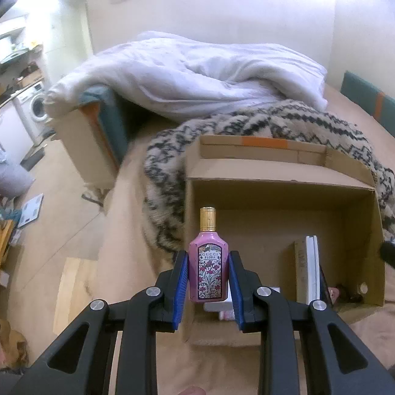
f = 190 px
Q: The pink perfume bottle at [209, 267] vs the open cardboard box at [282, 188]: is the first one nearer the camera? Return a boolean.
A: true
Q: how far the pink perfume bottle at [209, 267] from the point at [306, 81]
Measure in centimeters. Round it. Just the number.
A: 79
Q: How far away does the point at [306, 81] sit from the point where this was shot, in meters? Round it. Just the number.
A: 0.54
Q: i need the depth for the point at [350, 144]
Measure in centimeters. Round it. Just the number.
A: 35
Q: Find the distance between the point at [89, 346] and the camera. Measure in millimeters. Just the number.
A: 41
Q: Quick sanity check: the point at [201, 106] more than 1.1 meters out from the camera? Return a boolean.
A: false
